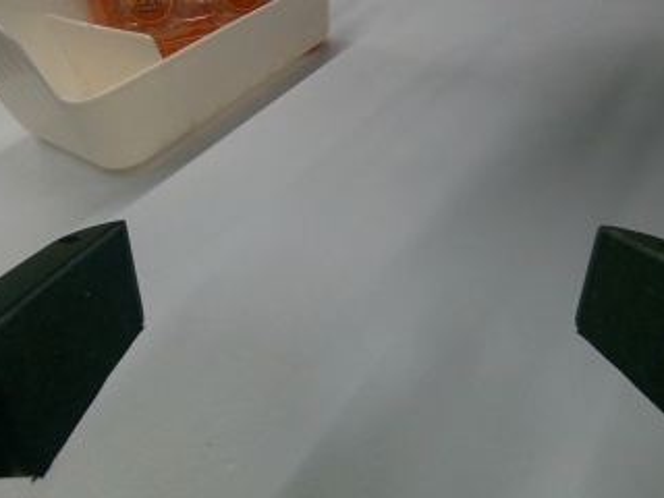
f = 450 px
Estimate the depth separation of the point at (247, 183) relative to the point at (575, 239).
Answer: 2.1 inches.
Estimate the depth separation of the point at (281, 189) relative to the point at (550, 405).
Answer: 3.8 inches.
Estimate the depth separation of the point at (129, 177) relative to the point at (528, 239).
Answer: 2.6 inches.
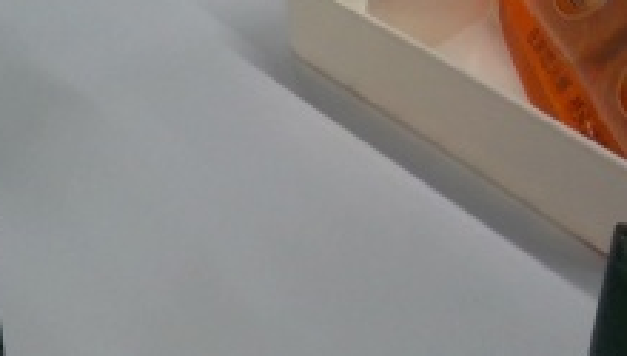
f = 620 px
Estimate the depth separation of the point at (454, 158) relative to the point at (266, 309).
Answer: 2.6 inches.
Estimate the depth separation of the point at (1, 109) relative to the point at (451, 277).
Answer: 1.6 inches.
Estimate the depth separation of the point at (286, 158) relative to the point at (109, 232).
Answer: 1.6 inches.
